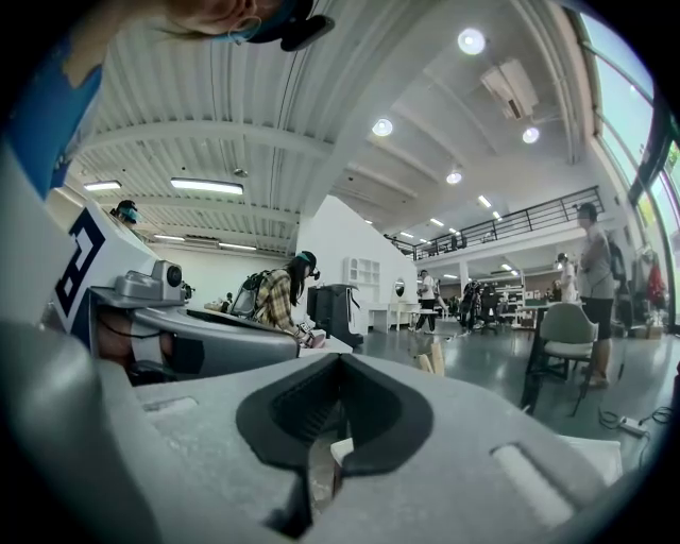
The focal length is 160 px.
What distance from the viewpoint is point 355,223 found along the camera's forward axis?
441.5 cm

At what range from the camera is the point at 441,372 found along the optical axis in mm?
390

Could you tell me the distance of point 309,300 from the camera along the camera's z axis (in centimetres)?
290.8

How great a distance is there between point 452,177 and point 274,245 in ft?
20.846

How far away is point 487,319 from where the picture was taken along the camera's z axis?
306.9cm

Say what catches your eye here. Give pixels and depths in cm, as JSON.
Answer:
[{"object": "handles", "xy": [437, 359], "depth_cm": 40.1}]

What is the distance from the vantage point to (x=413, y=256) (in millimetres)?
7466

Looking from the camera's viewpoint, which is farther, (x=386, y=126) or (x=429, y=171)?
(x=429, y=171)

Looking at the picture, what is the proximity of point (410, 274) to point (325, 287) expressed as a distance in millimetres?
3859

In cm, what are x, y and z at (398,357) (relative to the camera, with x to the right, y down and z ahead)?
(84.3, 124.8, 214.2)

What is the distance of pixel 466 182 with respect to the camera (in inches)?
199.95

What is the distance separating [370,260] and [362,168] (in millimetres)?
4350

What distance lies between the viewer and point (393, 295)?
471.9 centimetres

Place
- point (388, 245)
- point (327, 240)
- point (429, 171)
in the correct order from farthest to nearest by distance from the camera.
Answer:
1. point (429, 171)
2. point (388, 245)
3. point (327, 240)

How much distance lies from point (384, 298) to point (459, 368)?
9.691 feet

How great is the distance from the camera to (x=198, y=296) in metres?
3.928

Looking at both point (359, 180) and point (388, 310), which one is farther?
point (359, 180)

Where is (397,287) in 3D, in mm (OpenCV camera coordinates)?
(1770, 445, 4907)
